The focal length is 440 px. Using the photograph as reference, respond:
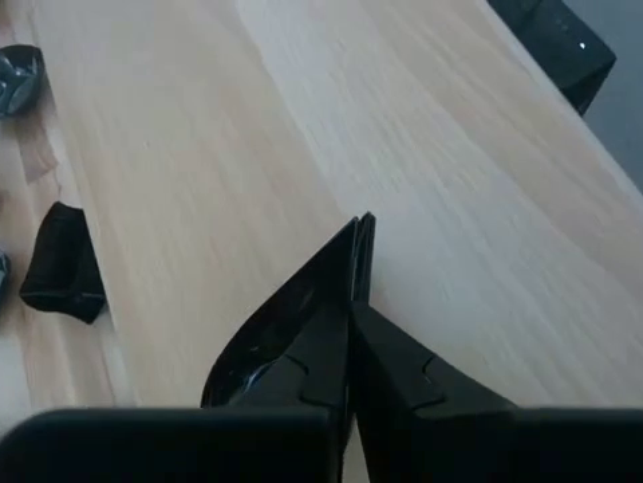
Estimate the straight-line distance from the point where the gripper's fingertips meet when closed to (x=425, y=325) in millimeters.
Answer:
47

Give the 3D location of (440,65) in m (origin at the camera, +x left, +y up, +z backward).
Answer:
(-0.045, 0.068, -0.169)

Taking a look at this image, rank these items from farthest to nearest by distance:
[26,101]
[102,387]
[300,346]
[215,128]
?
[26,101] → [102,387] → [215,128] → [300,346]

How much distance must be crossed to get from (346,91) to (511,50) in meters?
0.06

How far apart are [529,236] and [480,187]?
2.3 cm

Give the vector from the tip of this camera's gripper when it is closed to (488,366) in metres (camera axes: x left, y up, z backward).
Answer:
(-0.047, -0.020, -0.029)

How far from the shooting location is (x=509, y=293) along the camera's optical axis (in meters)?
0.14

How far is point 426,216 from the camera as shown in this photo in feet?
0.51

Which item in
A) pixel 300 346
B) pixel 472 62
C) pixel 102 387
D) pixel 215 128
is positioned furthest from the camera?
pixel 102 387

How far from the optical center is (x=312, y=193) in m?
0.17

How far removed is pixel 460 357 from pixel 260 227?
0.283 ft

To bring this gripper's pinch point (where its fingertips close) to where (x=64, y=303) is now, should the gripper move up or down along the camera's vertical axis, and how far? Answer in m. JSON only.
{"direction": "down", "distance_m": 0.030}

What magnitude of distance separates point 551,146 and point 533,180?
0.043ft

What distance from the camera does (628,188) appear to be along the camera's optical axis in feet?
0.47

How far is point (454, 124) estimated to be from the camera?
16.1 cm

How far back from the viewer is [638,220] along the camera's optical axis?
0.14m

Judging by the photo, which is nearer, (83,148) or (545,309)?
(545,309)

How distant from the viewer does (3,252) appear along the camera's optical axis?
374mm

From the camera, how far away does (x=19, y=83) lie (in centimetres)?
41.5

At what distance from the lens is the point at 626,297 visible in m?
0.13

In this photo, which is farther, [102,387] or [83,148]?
[102,387]

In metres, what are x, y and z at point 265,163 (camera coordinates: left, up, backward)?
(0.023, 0.032, -0.178)

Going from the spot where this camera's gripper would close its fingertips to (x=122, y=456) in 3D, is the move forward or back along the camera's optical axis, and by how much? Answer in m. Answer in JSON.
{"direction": "back", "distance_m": 0.074}

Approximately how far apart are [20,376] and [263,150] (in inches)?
13.17

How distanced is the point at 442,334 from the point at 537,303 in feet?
0.10

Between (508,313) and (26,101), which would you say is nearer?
(508,313)

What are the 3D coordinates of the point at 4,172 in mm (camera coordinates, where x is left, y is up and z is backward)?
(323, 70, -426)
